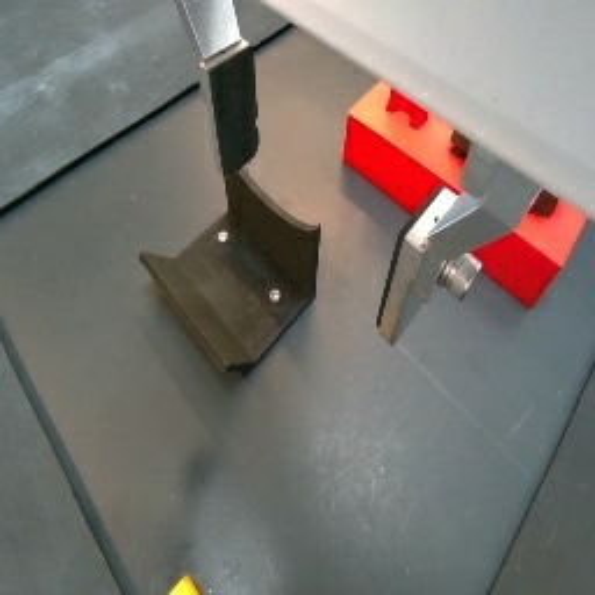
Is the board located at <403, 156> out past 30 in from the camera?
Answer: No.
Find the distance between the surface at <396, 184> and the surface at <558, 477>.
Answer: Approximately 24.1 cm.
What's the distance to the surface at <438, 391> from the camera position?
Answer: Approximately 30.5 cm.
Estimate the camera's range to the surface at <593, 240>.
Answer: Approximately 37.6 cm.
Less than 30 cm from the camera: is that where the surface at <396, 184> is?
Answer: No.
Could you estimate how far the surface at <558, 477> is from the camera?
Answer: Approximately 26.2 cm.
